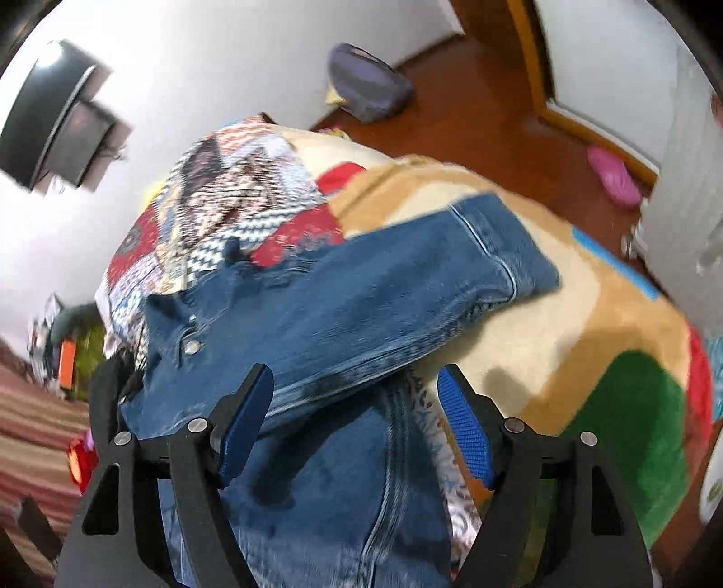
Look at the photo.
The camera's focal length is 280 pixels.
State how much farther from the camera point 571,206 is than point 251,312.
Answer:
0.317 m
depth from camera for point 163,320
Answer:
0.327 m
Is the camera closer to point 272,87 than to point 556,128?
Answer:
no
